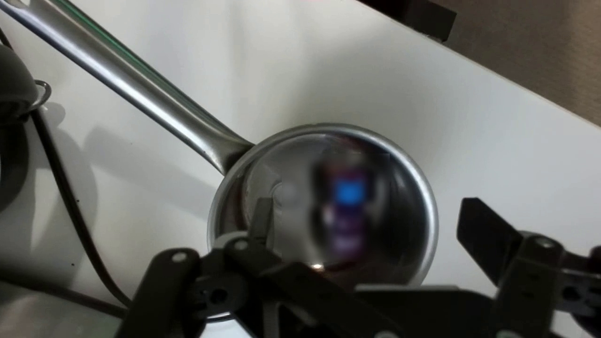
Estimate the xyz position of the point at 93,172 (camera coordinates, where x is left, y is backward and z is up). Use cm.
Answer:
(17.5, -28.9, -0.2)

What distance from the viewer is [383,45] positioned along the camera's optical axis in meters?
0.270

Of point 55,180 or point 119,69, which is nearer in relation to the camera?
point 119,69

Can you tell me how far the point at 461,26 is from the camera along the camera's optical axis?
93.2cm

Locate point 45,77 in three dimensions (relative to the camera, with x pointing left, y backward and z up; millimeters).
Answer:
(200, -269, 73)

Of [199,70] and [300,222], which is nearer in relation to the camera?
[199,70]

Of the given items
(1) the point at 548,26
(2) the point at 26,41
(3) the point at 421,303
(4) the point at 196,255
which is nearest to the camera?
(3) the point at 421,303

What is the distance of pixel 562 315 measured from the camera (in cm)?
35.6

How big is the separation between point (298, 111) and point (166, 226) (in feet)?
0.501

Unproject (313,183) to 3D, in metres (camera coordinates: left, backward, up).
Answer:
(-0.011, -0.300, -0.011)

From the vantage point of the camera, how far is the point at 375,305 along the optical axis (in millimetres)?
89

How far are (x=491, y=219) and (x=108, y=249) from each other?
30.4cm

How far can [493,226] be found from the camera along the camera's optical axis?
0.131 m

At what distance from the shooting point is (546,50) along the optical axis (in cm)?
95.2

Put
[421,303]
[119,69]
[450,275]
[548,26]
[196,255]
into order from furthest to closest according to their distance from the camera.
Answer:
1. [548,26]
2. [450,275]
3. [119,69]
4. [196,255]
5. [421,303]

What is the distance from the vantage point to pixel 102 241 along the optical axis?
0.304m

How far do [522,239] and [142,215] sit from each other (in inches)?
11.03

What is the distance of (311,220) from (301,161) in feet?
0.180

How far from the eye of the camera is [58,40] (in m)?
0.168

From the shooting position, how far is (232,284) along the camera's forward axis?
0.113 m

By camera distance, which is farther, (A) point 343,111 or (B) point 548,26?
(B) point 548,26

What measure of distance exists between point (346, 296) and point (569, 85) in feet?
3.923

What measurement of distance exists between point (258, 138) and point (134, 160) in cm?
10.6
